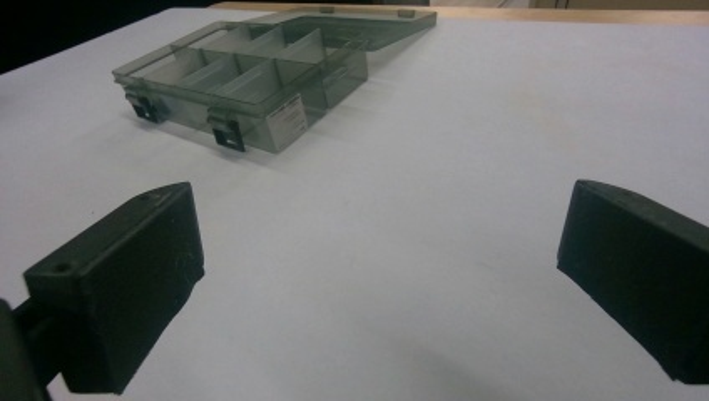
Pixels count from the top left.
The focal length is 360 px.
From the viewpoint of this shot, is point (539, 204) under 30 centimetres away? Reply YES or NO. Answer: YES
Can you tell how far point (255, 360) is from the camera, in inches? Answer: 6.0 inches
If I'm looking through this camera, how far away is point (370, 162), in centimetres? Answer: 23.7 centimetres
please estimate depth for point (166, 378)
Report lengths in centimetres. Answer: 15.1 centimetres
